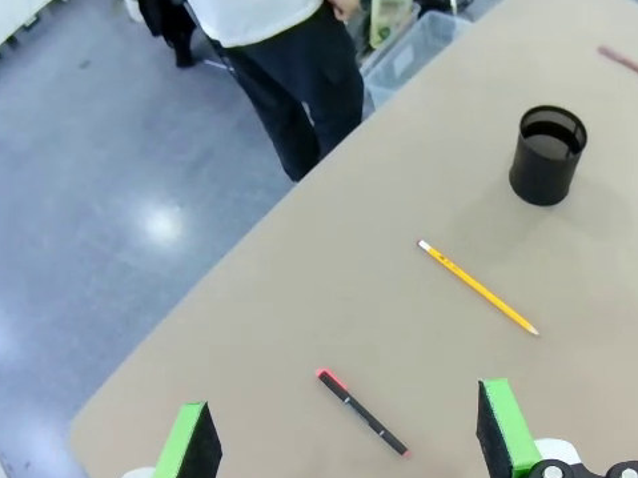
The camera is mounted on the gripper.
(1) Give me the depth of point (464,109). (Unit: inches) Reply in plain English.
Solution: The range from the camera to point (464,109) is 26.3 in.
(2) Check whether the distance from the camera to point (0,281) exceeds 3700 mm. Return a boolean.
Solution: False
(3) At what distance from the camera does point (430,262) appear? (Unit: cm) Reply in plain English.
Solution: Seen from the camera, point (430,262) lies at a depth of 57.2 cm.
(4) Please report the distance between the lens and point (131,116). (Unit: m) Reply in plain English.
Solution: From where the picture was taken, point (131,116) is about 2.260 m away.
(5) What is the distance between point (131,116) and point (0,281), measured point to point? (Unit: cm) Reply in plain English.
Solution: The vector from point (131,116) to point (0,281) has a length of 104.2 cm.
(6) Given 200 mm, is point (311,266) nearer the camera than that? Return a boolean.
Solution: False
